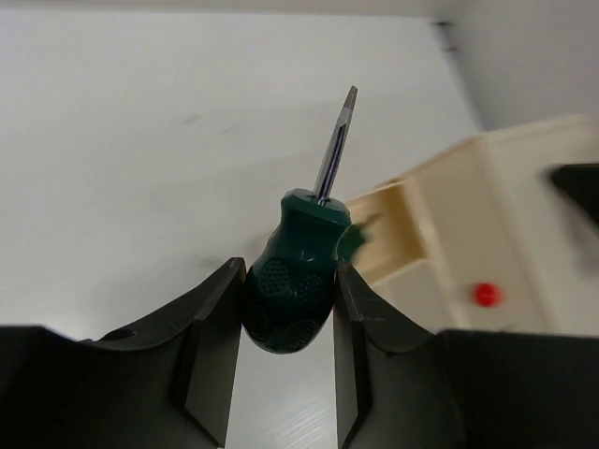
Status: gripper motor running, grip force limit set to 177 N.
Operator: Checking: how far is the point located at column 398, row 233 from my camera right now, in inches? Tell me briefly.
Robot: About 13.7 inches.
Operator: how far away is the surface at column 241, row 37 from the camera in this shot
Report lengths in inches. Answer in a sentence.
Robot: It's 18.5 inches away.
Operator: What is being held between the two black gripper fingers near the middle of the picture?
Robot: It is a screwdriver with a dark green handle.
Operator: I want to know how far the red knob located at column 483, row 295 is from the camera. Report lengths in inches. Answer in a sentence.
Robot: It's about 11.0 inches away.
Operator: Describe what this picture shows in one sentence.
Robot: A black gripper holds a green-handled screwdriver above a white surface, with a blurry pale box-like object with a red spot on the right.
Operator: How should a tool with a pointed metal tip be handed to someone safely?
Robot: Handle first, tip pointing away
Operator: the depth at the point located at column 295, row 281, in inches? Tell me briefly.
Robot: 5.0 inches.
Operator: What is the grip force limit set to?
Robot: 177 N
